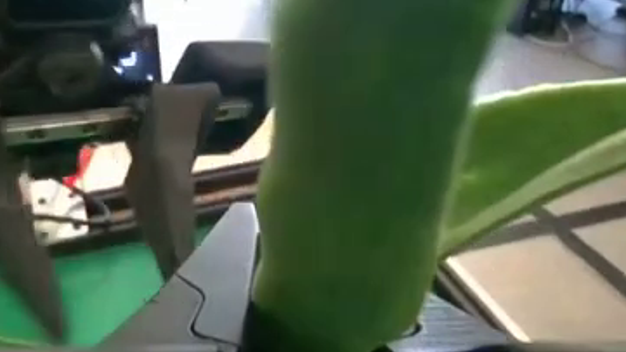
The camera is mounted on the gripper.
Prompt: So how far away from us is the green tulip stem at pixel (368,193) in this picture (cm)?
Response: 6 centimetres

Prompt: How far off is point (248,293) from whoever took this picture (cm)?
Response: 7 centimetres

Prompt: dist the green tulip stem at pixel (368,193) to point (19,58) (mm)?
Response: 170 millimetres

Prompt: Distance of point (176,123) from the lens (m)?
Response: 0.20 metres

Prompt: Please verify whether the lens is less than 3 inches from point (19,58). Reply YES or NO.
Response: NO

